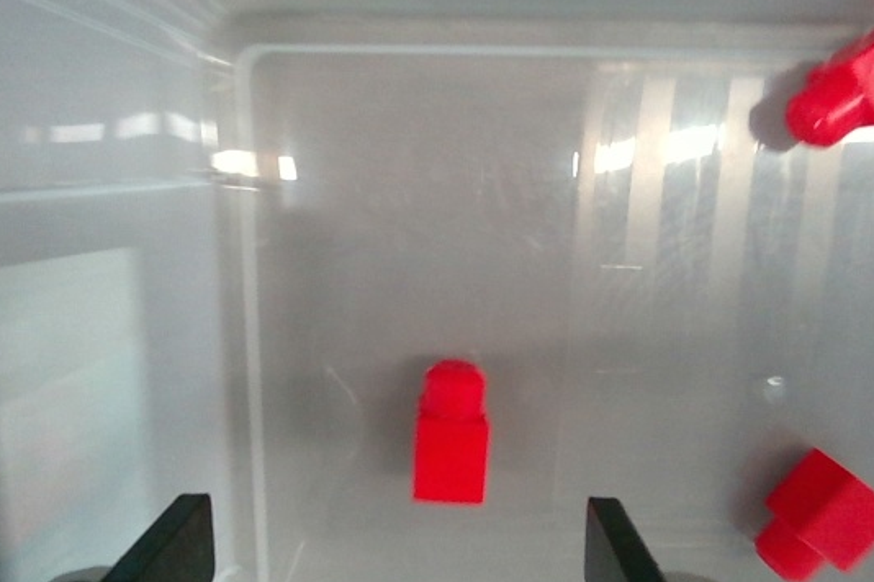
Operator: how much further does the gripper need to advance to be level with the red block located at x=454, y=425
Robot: ~0.100 metres
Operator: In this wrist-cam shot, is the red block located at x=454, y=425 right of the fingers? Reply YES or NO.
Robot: YES
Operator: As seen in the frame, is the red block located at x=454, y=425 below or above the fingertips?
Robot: above
